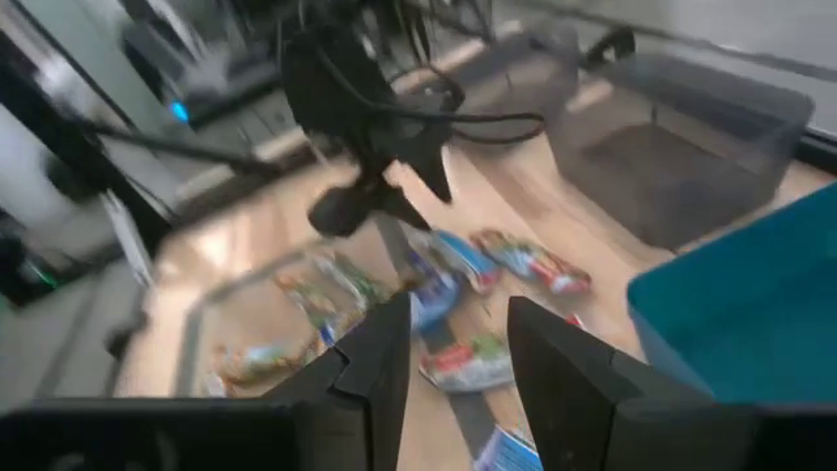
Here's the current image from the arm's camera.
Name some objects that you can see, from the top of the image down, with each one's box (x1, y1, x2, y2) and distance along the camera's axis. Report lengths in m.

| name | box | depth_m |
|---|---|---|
| clear plastic bin | [450, 21, 579, 157] | 0.594 |
| clear plastic bin | [549, 55, 813, 249] | 0.439 |
| teal plastic bin | [628, 184, 837, 403] | 0.293 |
| clear plastic bin | [177, 224, 399, 398] | 0.498 |
| snack bar wrapper | [471, 229, 591, 294] | 0.404 |
| blue snack package | [407, 250, 462, 332] | 0.386 |
| snack bar wrapper | [313, 253, 392, 311] | 0.419 |
| snack bar wrapper | [276, 276, 365, 348] | 0.426 |
| snack bar wrapper | [420, 335, 514, 392] | 0.323 |
| snack bar wrapper | [217, 344, 298, 383] | 0.406 |

